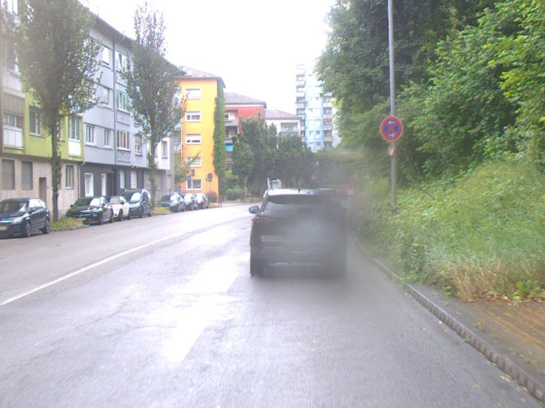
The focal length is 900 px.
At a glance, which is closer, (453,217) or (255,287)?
(255,287)

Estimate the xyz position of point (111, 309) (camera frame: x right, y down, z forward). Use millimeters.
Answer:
(-2166, 1352, 12140)

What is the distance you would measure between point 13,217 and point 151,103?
30521 millimetres

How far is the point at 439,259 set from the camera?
1361cm

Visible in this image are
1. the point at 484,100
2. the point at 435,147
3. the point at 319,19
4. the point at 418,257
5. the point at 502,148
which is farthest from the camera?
the point at 319,19

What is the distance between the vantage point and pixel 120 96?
70329mm

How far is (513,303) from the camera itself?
1139 centimetres

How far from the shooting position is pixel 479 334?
9339 millimetres

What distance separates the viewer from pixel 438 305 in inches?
467

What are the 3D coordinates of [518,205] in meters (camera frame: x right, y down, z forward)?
(4.57, 0.02, 16.53)

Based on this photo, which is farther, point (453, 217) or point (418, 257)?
point (453, 217)

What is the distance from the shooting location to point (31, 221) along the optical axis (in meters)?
35.5

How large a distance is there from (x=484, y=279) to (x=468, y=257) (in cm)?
76

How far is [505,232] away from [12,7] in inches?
1508

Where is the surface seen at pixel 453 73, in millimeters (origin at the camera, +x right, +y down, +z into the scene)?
(5587, -3832, 27377)

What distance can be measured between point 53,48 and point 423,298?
3264 centimetres

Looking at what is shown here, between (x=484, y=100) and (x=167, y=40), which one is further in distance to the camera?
(x=167, y=40)

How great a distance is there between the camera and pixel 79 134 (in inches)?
2356

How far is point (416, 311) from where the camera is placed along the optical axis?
38.9 feet

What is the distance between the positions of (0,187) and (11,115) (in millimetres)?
3839

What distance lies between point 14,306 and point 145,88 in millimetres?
54438

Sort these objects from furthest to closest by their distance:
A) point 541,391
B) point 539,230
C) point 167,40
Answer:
point 167,40 → point 539,230 → point 541,391

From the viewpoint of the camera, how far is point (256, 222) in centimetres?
1587
